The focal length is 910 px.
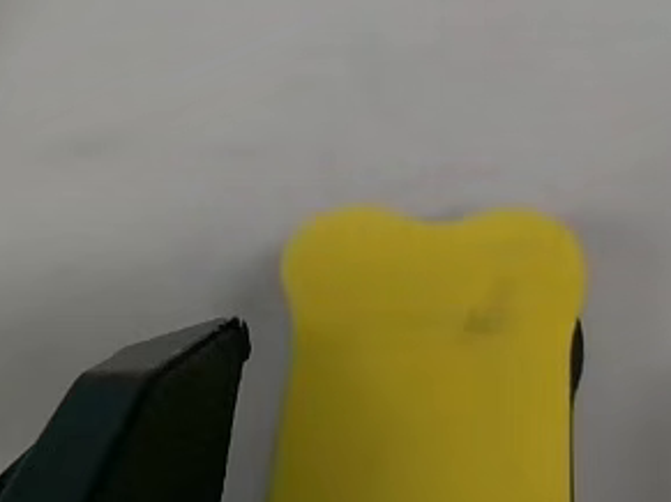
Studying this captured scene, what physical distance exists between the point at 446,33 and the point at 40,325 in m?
0.074

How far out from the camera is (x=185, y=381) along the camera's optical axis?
3.28 inches

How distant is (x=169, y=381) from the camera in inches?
3.16

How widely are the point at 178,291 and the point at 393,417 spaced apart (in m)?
0.040

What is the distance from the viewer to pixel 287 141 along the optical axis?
13.7 centimetres

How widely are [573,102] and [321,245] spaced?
47 millimetres

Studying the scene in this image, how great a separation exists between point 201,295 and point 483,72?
0.054 metres

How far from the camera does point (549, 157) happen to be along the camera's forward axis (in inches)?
5.09

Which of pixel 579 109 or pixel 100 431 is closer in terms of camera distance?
pixel 100 431

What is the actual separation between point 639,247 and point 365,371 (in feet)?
0.142

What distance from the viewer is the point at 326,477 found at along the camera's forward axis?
9.6 centimetres

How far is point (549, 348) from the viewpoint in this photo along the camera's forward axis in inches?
3.94

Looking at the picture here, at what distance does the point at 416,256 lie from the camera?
0.110 metres

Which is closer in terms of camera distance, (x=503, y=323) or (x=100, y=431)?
(x=100, y=431)

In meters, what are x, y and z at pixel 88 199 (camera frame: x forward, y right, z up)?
(0.135, -0.035, 0.007)

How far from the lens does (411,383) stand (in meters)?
0.100

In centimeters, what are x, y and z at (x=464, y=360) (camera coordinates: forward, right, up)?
(10.1, 1.5, -1.2)

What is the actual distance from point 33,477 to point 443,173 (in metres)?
0.077

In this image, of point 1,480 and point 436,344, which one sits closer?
point 1,480

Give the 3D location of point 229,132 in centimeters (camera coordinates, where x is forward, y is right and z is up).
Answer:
(13.8, -1.5, 1.8)

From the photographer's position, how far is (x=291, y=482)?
0.316 feet
